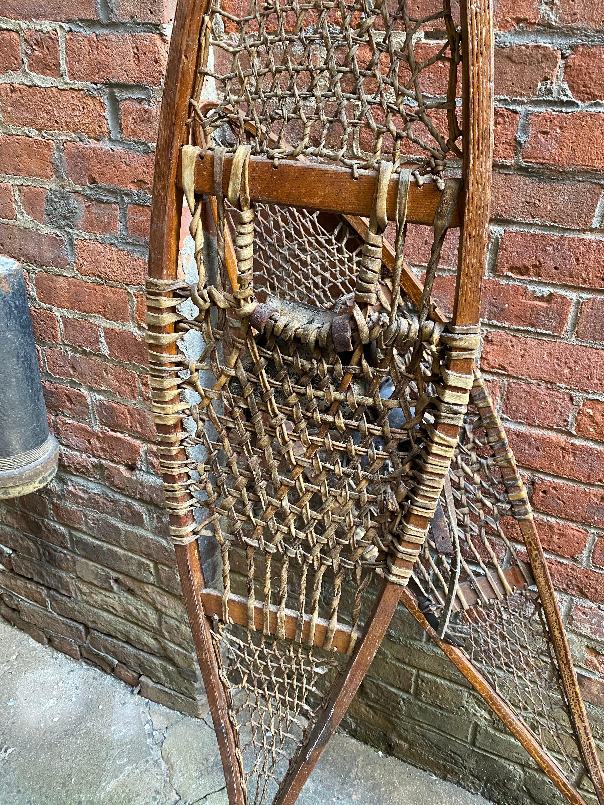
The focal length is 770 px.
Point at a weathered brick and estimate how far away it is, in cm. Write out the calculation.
Pixel: (116, 58)
Edges: (65, 56), (166, 60)
Span in pixels = √((166 - 65)² + (60 - 56)²) = 101 px
Real span ≈ 19.0 cm
Distance from the camera = focal length × real span / span in pixels = 770 × 19.0 / 101 = 144.9 cm
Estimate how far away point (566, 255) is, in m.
1.318
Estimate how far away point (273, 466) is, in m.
1.200
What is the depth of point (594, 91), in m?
1.228
